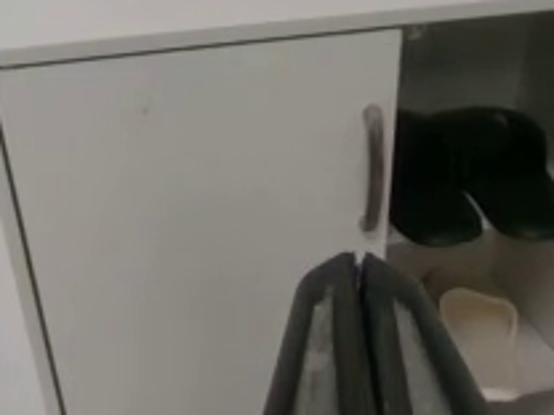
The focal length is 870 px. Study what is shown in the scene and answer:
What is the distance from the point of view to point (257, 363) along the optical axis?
0.58 meters

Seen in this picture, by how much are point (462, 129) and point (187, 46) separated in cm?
33.1

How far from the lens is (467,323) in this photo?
2.685 ft

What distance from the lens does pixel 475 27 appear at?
0.79 metres

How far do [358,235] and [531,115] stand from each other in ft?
1.08

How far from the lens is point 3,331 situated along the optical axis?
0.82 m

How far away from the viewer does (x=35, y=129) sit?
0.46 m

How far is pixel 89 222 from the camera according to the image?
1.621 feet

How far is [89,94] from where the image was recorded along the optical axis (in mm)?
460

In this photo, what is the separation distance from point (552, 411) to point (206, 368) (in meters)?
0.41

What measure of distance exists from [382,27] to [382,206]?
11.2 cm

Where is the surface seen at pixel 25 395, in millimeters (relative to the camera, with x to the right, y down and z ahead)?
(-253, 188, 860)

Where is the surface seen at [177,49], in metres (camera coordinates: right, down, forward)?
(-0.052, -0.080, 0.466)

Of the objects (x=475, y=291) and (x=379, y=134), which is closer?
(x=379, y=134)

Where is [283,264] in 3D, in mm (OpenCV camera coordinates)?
(4, 37, 550)

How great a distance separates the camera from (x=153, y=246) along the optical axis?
1.690 feet

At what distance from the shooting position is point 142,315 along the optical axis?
536 millimetres

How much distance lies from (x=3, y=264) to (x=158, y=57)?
0.39 m

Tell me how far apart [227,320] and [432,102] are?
13.86 inches
